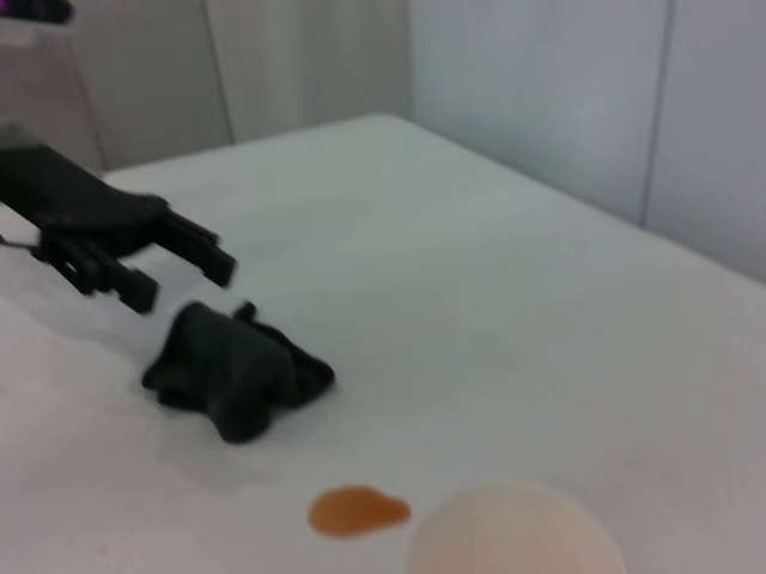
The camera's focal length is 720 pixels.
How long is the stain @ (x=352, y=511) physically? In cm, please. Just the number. 4.8
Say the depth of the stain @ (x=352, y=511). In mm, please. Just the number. 355
